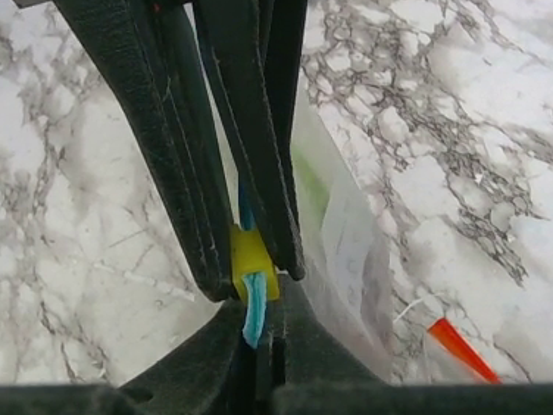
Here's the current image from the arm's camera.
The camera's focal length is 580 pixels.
The distance from the camera to pixel (202,183) is 10.5 centimetres.
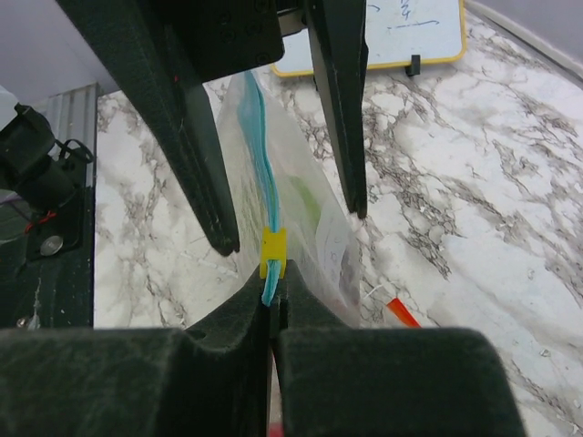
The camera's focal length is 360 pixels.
The distance from the camera to pixel (100,197) is 50.9 centimetres.
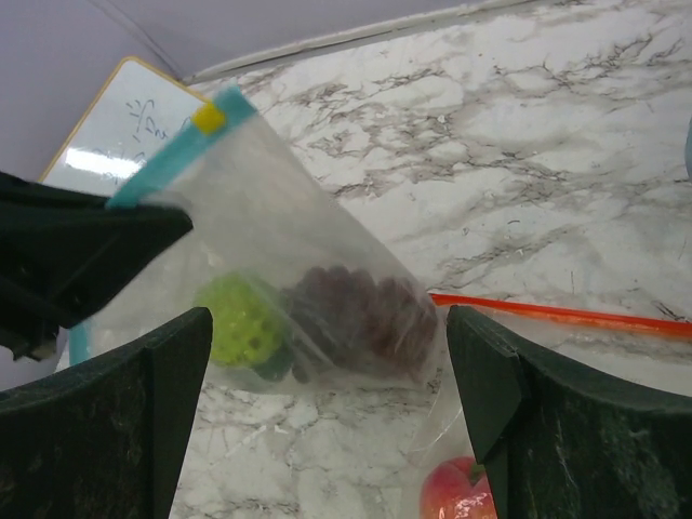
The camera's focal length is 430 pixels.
The distance from the camera to pixel (297,484) is 42.3 centimetres.
